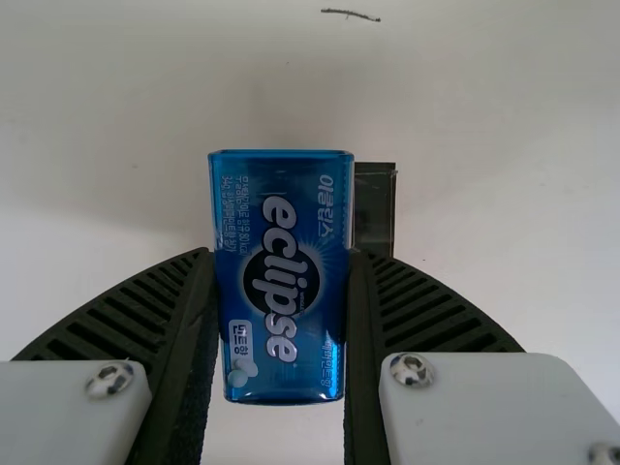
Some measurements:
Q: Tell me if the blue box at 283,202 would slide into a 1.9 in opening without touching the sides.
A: yes
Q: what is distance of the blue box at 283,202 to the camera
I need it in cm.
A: about 10.4 cm
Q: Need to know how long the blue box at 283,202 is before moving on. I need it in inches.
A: about 3.0 in
